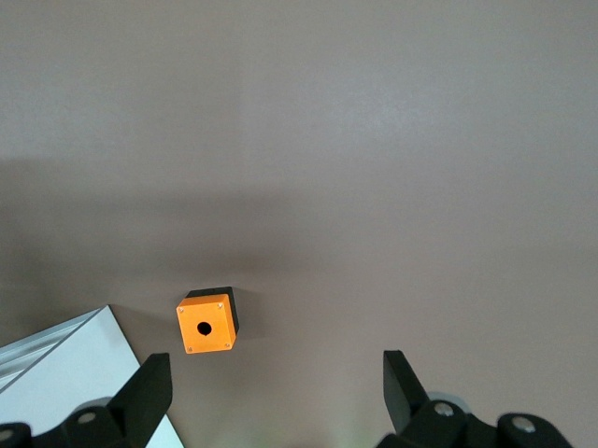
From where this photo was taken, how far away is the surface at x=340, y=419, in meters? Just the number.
0.639

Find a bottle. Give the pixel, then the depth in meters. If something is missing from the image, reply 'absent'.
absent

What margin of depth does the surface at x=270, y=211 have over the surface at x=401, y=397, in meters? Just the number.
0.439

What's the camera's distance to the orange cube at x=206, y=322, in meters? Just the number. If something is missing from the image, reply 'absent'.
0.532

